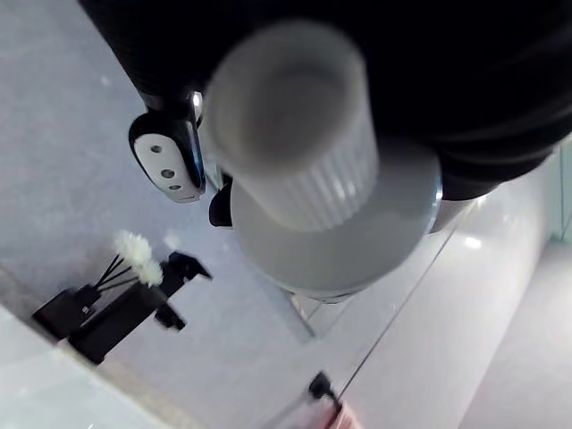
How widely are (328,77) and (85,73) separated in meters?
0.406

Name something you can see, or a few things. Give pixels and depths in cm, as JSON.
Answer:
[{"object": "white ribbed cap", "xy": [295, 143], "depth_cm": 6.0}]

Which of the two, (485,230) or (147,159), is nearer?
(147,159)

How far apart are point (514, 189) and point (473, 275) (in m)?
0.500

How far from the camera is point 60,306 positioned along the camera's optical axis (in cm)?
28.4

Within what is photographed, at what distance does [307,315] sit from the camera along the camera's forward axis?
0.587 meters

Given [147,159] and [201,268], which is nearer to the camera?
[147,159]

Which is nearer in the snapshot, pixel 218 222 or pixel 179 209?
pixel 218 222

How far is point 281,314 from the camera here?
0.547 m

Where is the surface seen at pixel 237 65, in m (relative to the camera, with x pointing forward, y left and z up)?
(0.061, 0.013, 0.035)

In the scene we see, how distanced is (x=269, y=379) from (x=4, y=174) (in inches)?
20.26

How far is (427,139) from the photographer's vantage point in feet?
0.244

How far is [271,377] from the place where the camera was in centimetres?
53.7

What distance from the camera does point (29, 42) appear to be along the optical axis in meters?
0.292

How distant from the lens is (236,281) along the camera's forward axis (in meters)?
0.483

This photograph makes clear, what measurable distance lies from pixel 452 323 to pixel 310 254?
3.715 feet

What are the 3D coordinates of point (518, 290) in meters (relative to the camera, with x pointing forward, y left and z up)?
(1.284, -1.075, -0.319)

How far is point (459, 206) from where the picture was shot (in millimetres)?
106
